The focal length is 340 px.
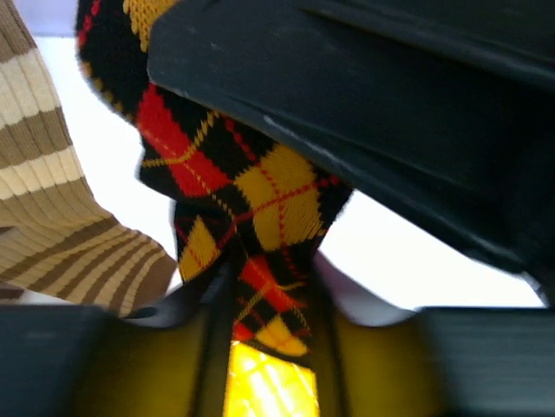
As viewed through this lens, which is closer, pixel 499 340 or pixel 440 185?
pixel 499 340

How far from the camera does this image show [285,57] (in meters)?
0.060

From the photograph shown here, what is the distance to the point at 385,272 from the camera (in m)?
0.435

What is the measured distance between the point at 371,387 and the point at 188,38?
0.219 ft

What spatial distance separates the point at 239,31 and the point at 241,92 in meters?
0.011

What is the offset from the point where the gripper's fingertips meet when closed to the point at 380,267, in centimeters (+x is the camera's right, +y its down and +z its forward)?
(13.4, 5.4, 28.8)

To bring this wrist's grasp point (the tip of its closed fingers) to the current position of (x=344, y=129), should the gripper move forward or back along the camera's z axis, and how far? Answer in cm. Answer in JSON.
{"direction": "back", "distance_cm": 8.9}

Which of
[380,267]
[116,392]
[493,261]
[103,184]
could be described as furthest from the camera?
[380,267]

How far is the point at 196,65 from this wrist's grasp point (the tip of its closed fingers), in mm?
95

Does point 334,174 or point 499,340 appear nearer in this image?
point 499,340

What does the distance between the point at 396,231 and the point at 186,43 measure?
0.466m

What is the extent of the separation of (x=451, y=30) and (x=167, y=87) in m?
0.054

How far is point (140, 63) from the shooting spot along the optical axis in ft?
0.301

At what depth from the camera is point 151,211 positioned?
369mm

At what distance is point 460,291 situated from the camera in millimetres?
461

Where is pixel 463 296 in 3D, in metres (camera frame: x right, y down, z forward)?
(0.251, 0.117, 0.457)

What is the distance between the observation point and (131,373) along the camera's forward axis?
0.030 meters

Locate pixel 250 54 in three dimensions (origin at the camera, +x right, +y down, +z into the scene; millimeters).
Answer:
(-5, -29, 63)

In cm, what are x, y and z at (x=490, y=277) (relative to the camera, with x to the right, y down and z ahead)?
(31.4, 9.9, 49.9)

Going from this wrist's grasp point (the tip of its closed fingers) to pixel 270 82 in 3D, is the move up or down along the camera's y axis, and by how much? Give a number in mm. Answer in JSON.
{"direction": "up", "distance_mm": 42}

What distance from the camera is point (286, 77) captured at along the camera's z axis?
0.202ft

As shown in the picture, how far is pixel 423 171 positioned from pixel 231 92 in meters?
0.039

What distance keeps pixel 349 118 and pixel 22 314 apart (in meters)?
0.053

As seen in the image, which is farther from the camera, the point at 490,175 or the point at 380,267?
the point at 380,267

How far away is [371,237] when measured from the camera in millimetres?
463

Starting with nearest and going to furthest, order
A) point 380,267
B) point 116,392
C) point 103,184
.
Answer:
point 116,392, point 103,184, point 380,267

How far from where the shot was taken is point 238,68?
65 millimetres
